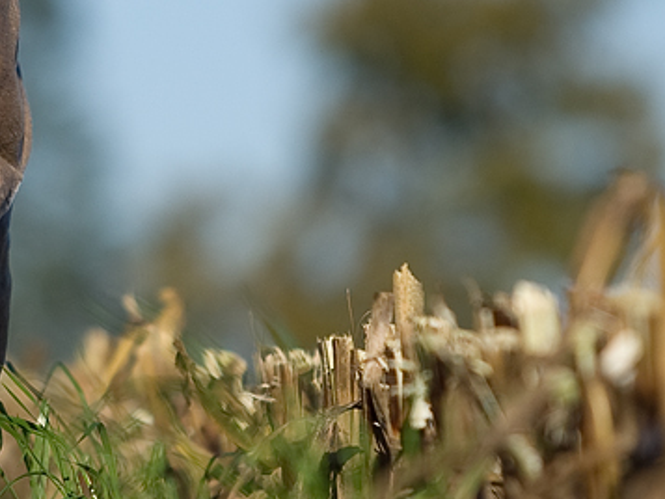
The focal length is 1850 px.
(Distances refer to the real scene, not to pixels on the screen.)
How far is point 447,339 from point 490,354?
0.49ft

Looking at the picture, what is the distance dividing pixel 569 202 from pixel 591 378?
103 ft

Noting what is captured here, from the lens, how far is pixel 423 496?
3.06 m

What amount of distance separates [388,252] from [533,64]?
16.3 feet

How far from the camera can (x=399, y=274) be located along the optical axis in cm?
395

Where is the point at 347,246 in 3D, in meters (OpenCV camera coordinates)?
(0.26, -0.05, 33.69)

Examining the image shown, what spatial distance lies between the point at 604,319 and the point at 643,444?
0.21m

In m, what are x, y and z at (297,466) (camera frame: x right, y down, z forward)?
(-0.07, 0.41, 3.53)

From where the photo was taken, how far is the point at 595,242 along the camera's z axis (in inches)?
113

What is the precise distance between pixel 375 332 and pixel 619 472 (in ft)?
3.43

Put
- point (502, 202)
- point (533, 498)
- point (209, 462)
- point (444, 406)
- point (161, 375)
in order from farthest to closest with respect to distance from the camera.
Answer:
1. point (502, 202)
2. point (161, 375)
3. point (209, 462)
4. point (444, 406)
5. point (533, 498)

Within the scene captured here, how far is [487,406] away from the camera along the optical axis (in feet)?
10.6

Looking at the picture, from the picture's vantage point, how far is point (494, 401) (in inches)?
127

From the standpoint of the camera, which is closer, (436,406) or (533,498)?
(533,498)

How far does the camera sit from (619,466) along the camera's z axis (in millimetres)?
2837

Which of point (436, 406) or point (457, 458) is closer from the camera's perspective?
point (457, 458)

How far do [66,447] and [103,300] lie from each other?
142 cm

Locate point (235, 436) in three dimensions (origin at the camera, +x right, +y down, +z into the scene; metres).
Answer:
(-0.21, 0.41, 4.10)

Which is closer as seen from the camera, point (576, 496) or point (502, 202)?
point (576, 496)

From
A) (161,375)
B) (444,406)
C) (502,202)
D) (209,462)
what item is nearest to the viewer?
(444,406)

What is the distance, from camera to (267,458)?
3.93 m

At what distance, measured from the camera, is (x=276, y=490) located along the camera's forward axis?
3799mm

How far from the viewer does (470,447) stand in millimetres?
2893
